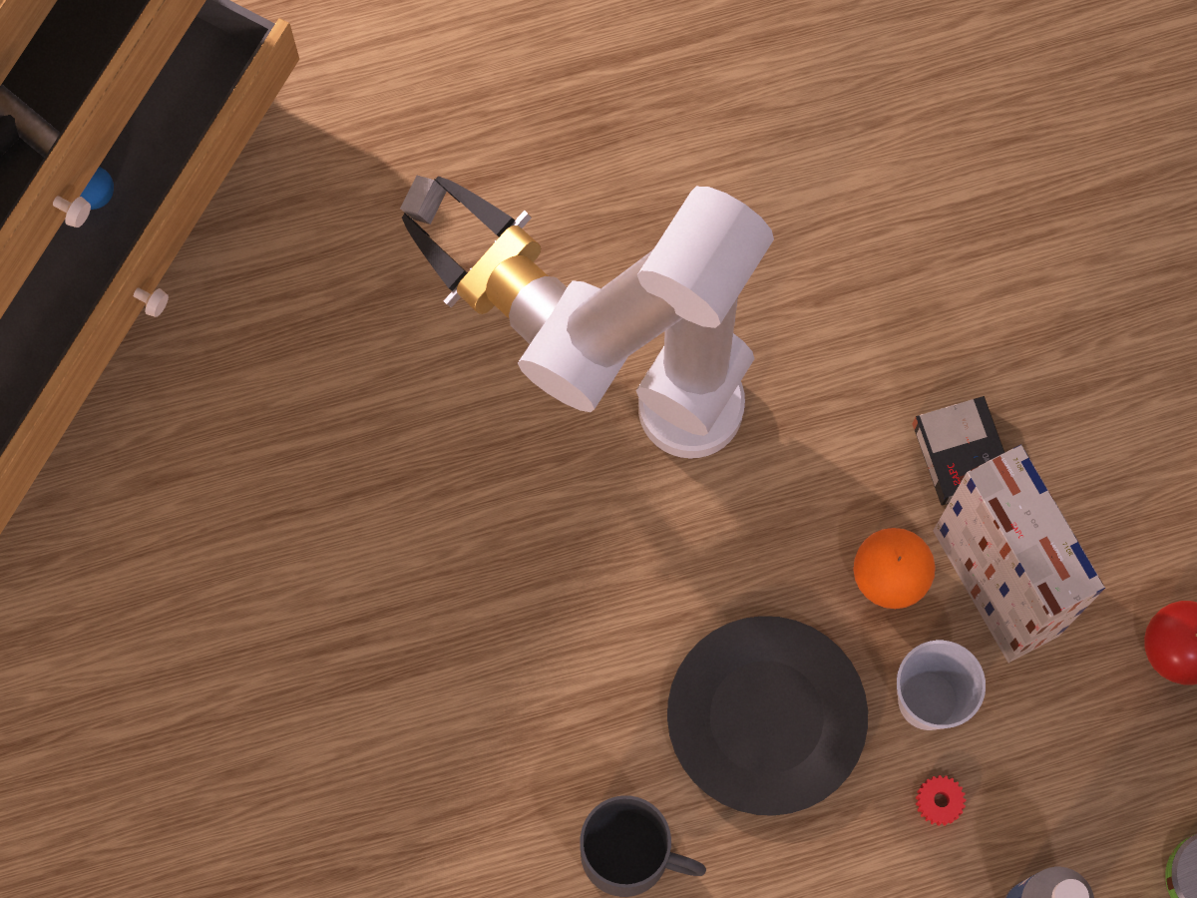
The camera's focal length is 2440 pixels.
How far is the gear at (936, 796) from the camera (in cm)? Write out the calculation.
Real size ≈ 4.6 cm
Edges: (923, 783), (957, 818)
Apparent size = √((957 − 923)² + (818 − 783)²) = 49 px
Depth = focal length × real size / apparent size = 2440 × 4.6 / 49 = 229.1 cm
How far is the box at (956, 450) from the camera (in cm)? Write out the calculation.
Real size ≈ 7.7 cm
Edges: (925, 462), (998, 436)
Apparent size = √((998 − 925)² + (462 − 436)²) = 77 px
Depth = focal length × real size / apparent size = 2440 × 7.7 / 77 = 244.0 cm
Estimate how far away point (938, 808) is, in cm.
231.2
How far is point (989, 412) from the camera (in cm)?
240.2
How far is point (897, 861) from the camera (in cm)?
231.5
